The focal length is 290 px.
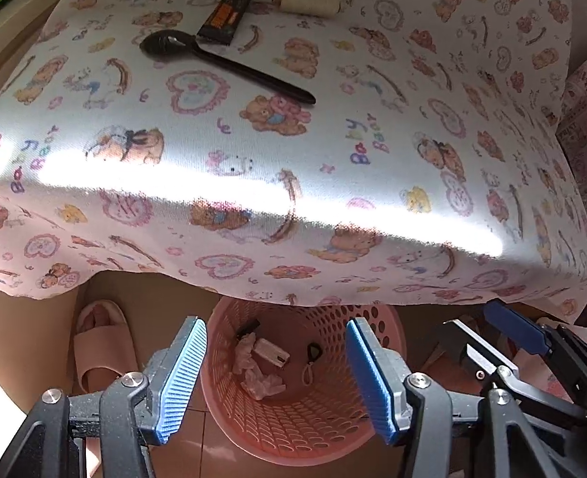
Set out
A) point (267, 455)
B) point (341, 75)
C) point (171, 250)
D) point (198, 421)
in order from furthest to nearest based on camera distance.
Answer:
point (198, 421) → point (267, 455) → point (341, 75) → point (171, 250)

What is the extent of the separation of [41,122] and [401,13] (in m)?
0.30

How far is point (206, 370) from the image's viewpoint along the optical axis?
10.50 inches

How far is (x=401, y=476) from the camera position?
0.04 meters

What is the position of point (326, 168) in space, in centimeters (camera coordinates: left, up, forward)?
(-1.5, 3.1, 12.9)

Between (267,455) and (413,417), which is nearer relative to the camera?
(413,417)

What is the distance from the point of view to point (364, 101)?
0.16 metres

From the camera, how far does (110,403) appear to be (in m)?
0.06

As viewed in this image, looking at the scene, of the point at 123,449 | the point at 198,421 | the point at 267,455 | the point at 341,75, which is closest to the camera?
the point at 123,449

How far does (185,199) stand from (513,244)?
0.19 meters

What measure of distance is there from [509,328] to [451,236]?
0.10 meters

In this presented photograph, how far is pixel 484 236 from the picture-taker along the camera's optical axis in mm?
143

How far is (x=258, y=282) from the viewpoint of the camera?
0.633 ft

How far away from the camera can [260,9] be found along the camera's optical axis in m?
0.18

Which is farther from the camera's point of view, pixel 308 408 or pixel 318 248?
pixel 308 408

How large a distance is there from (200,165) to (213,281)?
0.296ft

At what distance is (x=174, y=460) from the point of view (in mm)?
381

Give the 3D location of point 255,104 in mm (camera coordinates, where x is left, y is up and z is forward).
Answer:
(18, 67, 135)

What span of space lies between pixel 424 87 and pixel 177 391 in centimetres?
24.0

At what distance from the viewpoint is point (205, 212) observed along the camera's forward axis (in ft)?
0.37

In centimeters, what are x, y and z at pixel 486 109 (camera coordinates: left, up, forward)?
(-18.2, 12.1, 21.1)

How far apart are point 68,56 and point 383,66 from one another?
223 mm
